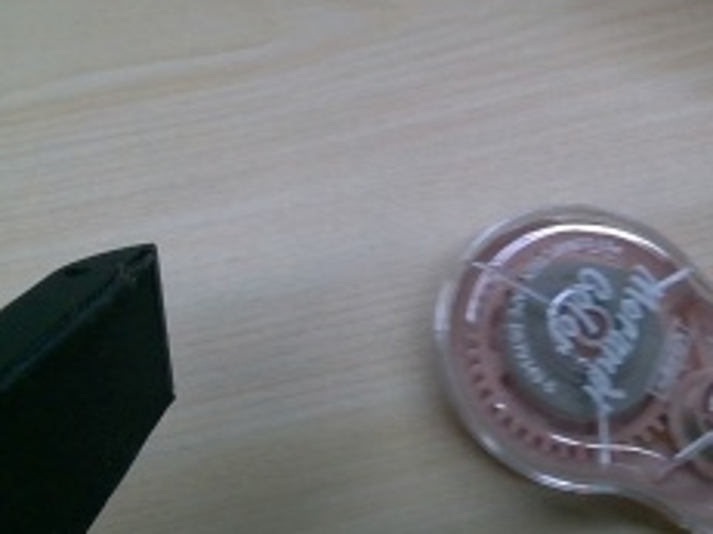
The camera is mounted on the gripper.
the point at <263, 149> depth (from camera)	14.9 centimetres
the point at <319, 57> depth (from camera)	15.9 centimetres
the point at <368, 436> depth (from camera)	12.1 centimetres
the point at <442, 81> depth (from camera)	15.4 centimetres
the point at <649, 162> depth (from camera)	14.1 centimetres
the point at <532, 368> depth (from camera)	11.5 centimetres
